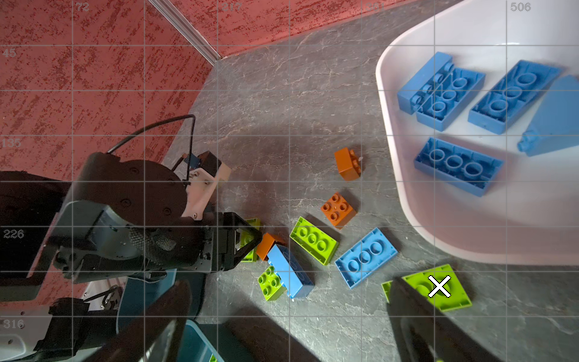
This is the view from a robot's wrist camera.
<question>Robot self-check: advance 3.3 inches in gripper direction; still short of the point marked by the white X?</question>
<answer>No.</answer>
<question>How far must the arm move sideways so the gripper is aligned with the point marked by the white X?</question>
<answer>Right 5.6 inches.</answer>
